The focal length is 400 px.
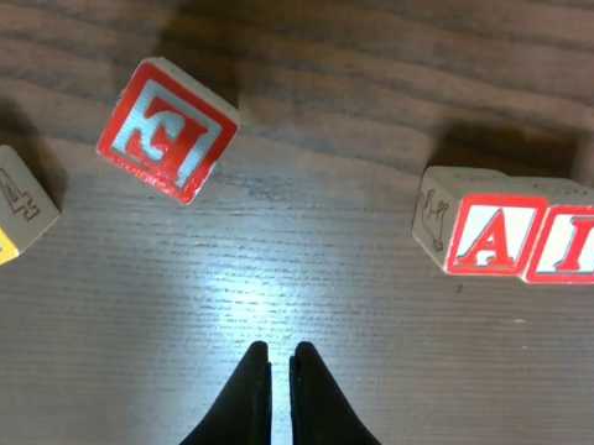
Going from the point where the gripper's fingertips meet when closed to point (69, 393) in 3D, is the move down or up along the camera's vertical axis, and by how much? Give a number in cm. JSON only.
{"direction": "down", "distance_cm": 4.5}

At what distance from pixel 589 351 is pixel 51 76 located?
0.863ft

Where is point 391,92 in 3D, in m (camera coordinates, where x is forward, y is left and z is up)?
(0.140, -0.033, 0.045)

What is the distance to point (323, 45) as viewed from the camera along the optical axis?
0.131m

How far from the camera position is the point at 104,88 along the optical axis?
0.128 meters

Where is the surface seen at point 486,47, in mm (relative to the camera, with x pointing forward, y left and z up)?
(138, -64, 59)

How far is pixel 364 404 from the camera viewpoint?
20.2 cm

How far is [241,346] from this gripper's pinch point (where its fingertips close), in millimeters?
88

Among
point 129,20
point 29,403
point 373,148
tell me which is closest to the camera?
point 129,20

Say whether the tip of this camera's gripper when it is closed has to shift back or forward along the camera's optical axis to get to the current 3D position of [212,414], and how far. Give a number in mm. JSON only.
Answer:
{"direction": "back", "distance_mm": 32}

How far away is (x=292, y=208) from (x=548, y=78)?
102mm

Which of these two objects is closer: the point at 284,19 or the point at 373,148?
the point at 284,19

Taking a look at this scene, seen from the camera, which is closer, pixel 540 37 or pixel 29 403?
pixel 540 37

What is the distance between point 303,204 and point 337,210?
0.044 feet

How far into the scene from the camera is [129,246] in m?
0.152

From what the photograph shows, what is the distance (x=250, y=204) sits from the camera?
151mm

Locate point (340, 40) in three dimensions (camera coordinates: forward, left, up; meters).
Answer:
(0.131, -0.014, 0.060)

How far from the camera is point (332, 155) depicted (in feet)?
0.482

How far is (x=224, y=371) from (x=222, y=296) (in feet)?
0.135

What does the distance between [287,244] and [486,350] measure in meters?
0.114

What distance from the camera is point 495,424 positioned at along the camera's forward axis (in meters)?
0.220

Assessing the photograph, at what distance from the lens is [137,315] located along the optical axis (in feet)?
0.542

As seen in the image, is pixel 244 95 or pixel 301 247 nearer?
pixel 244 95

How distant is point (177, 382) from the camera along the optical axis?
0.598ft

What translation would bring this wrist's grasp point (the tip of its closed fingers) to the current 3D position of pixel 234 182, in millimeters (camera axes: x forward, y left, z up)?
(51, 17, 48)

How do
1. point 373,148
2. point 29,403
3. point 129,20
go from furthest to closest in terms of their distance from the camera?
point 29,403
point 373,148
point 129,20

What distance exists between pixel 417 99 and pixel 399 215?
0.146 feet
